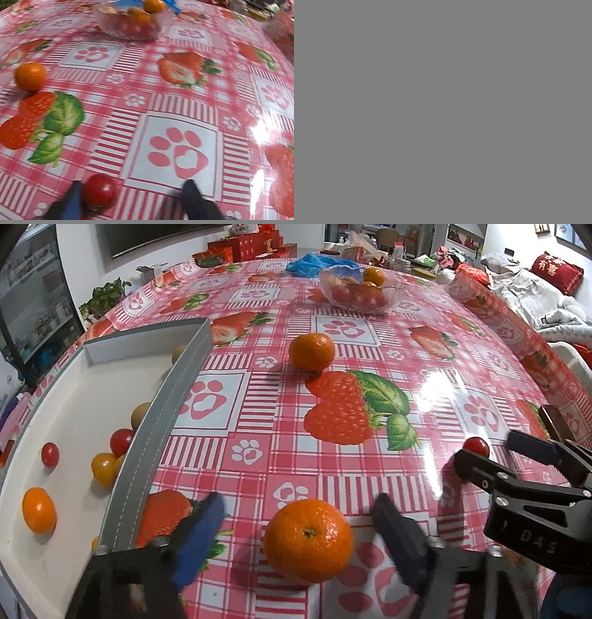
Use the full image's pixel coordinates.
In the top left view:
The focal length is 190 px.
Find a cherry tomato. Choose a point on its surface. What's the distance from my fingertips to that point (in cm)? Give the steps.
Where the fingertips would meet: at (133, 188), depth: about 12.9 cm
Cherry tomato: at (100, 191), depth: about 10.8 cm
Forward = object depth - fingertip depth = 10.8 - 12.9 = -2.1 cm
Right of the fingertips: about -2.0 cm
Down from the fingertips: about -0.4 cm
Total distance = sqrt(forward^2 + right^2 + down^2) = sqrt((-2.1)^2 + (-2.0)^2 + (-0.4)^2) = 2.9 cm
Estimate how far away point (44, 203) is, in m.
0.119
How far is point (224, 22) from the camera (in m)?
0.360
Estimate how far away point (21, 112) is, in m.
0.171
